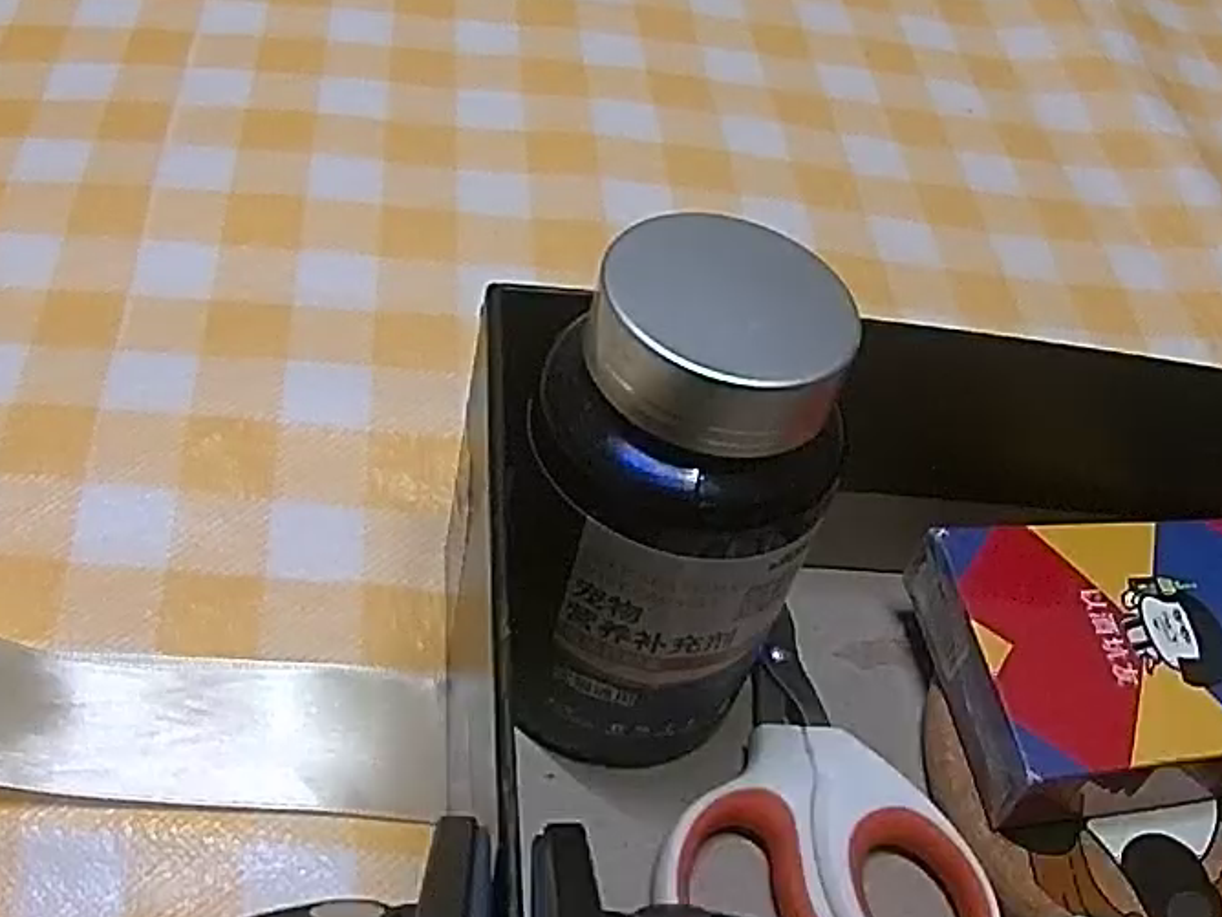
Is the breadth of the silver cap smaller than 8.2 centimetres? yep
If I drew a straight line from the silver cap at <725, 334> to the yellow checked cloth at <44, 244>, how long would it be? Report lengths in centimetres. roughly 20.0 centimetres
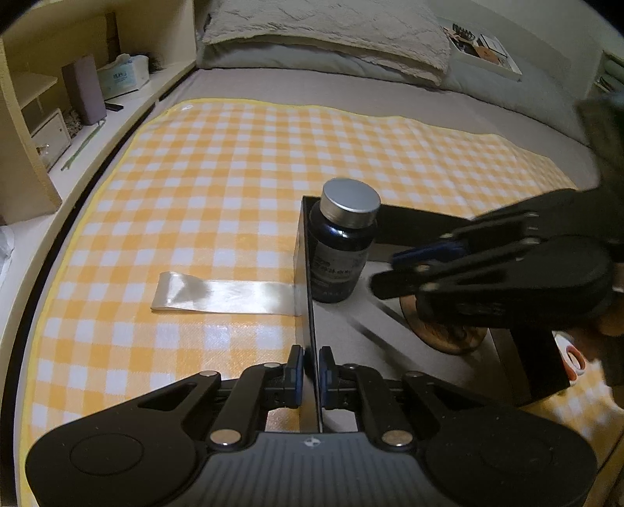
If I drew a straight line from the yellow checked cloth at <202, 197> to the silver cap at <350, 203>, how long would it be? Report lengths in centimetres. roughly 19.6 centimetres
